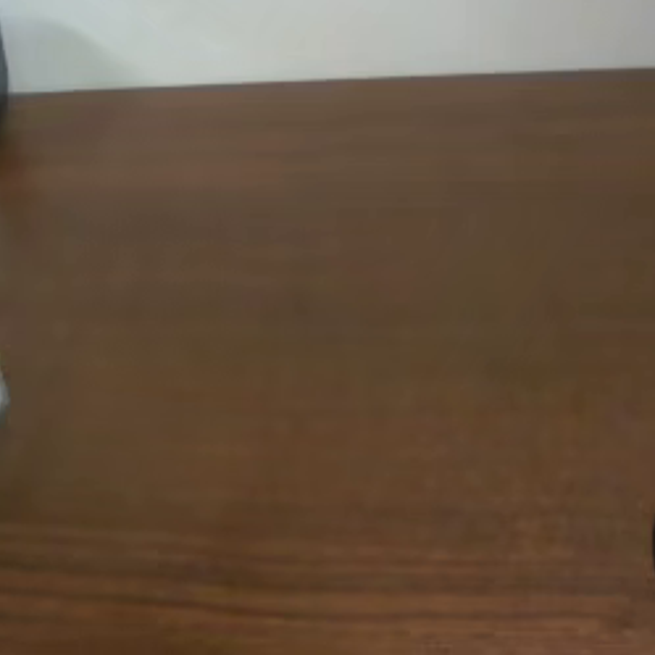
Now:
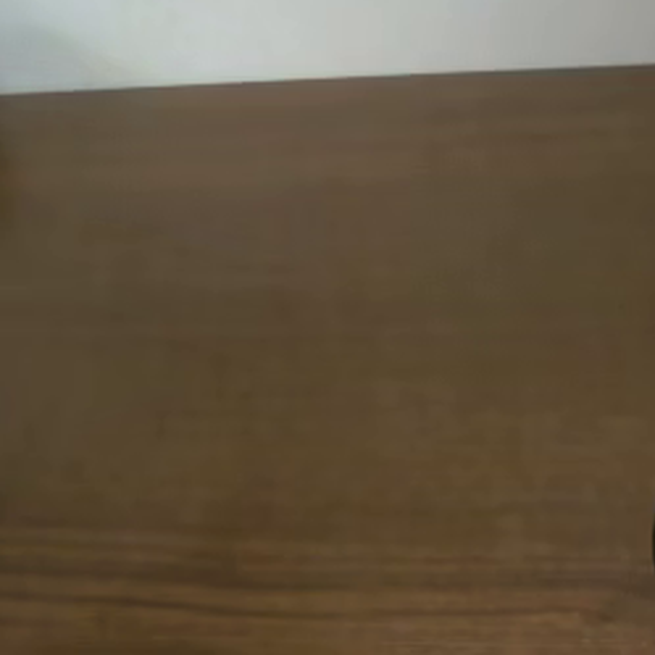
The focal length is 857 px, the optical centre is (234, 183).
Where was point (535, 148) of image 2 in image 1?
[553, 151]
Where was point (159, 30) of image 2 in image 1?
[177, 29]
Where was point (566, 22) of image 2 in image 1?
[586, 24]
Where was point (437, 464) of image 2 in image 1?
[454, 467]
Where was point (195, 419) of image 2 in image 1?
[212, 419]
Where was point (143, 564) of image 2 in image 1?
[159, 563]
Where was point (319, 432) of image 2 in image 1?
[336, 434]
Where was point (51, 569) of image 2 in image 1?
[68, 566]
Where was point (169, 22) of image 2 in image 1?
[187, 22]
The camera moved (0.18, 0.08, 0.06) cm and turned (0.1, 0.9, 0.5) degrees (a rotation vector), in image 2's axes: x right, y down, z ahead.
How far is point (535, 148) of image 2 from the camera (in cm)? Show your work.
In image 1: (553, 151)
Lens distortion: small
Without the rotation = (553, 151) rotated by (-0.1, -0.9, -0.5) degrees = (537, 150)
Disparity in x = 537 - 535 = 2 px, too small to triangulate
Depth by eye ≈ 51.7 cm
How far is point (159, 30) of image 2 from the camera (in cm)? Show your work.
In image 1: (177, 29)
Lens distortion: small
Without the rotation = (177, 29) rotated by (-0.1, -0.9, -0.5) degrees = (162, 31)
Disparity in x = 162 - 159 = 3 px, too small to triangulate
Depth by eye ≈ 62.1 cm
